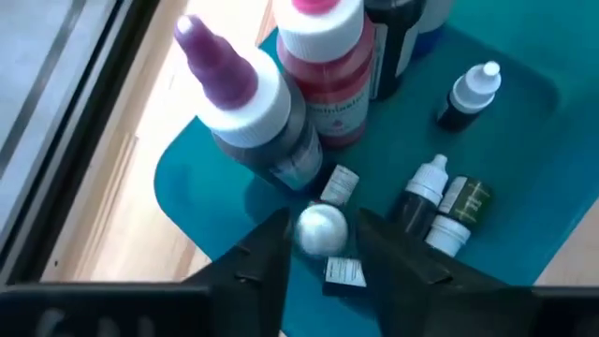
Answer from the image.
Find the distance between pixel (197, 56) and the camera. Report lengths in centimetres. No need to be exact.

Somewhere near 7 cm.

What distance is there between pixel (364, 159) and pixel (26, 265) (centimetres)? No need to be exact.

Looks like 23 cm.

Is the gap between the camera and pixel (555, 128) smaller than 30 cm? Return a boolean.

true

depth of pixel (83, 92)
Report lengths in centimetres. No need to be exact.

Depth: 21 cm.

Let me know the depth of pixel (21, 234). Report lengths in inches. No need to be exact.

It's roughly 8 in from the lens.

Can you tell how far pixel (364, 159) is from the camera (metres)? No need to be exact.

Looks like 0.18 m.

